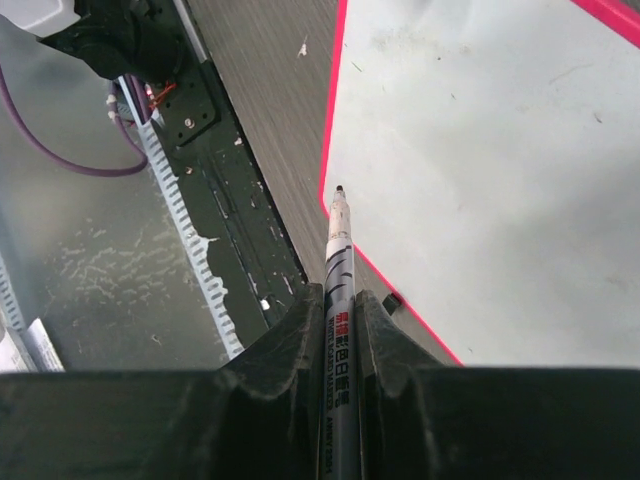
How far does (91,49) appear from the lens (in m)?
0.400

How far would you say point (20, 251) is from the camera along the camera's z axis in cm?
66.7

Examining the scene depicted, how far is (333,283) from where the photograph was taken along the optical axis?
14.1 centimetres

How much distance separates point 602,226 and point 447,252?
113 millimetres

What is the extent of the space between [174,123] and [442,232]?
0.364 m

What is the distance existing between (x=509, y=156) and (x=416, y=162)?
0.070 meters

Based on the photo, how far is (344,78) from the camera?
0.264m

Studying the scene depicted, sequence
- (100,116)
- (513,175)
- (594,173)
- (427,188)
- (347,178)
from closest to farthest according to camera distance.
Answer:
(594,173), (513,175), (427,188), (347,178), (100,116)

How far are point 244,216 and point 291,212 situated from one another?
5.9 cm

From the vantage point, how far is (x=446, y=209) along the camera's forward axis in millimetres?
253

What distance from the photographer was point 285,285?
1.506 ft

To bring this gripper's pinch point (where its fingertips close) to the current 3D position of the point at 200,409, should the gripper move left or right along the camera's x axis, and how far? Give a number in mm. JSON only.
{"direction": "left", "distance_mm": 17}

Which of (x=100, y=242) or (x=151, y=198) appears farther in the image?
(x=100, y=242)

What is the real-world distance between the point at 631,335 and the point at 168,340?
48.2 centimetres

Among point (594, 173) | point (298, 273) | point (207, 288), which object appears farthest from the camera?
point (207, 288)

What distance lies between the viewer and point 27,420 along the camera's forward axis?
0.034 m

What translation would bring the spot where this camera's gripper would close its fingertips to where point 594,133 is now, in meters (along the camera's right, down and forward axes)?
(0.092, -0.059, 0.001)

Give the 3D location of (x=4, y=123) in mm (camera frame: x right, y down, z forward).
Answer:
(-469, -174, 675)

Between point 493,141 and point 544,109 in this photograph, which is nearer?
point 544,109

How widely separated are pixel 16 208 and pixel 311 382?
736 mm

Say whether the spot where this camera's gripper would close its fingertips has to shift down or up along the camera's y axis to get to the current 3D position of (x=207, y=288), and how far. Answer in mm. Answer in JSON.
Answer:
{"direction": "down", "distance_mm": 36}

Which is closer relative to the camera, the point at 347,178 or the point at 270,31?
the point at 347,178

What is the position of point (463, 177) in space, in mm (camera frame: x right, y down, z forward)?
(76, -33, 225)

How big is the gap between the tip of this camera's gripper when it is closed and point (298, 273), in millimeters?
304

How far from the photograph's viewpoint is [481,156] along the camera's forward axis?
20.6cm

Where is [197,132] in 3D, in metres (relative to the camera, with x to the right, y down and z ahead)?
(-0.136, -0.120, 0.494)

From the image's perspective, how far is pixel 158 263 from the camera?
53.7cm
